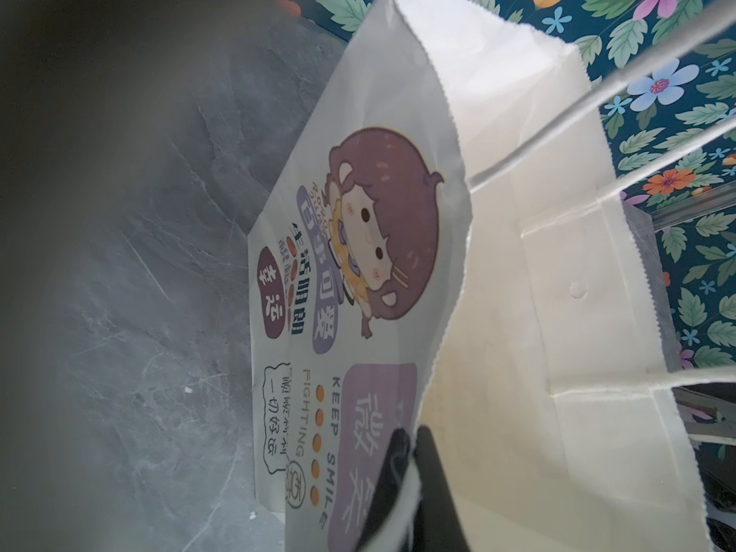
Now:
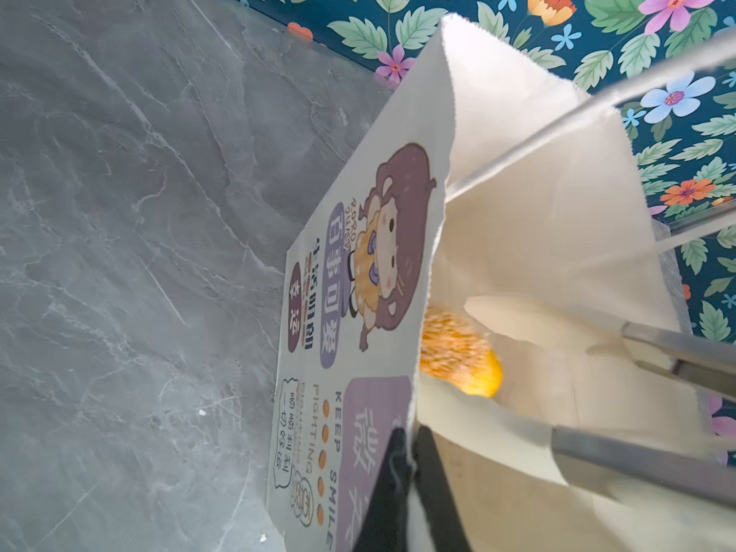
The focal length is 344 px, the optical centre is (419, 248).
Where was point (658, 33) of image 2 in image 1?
[646, 19]
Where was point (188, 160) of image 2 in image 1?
[171, 132]
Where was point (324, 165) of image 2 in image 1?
hidden
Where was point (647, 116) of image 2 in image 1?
[633, 104]
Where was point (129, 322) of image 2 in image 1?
[110, 297]
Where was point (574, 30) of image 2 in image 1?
[565, 13]
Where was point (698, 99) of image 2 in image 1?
[682, 87]
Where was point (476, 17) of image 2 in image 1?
out of view
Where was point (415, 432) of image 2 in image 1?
on the gripper
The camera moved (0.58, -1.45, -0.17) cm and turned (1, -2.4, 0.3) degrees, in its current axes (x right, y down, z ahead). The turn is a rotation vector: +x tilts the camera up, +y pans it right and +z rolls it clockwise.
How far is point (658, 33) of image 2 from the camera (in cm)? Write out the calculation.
Same point in image 1: (646, 19)
Lens distortion: small, but non-square pixels can throw off triangulation
Estimated depth ≈ 41.4 cm
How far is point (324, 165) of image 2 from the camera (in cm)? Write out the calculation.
Same point in image 1: hidden, so can't triangulate
Estimated depth ≈ 39.4 cm
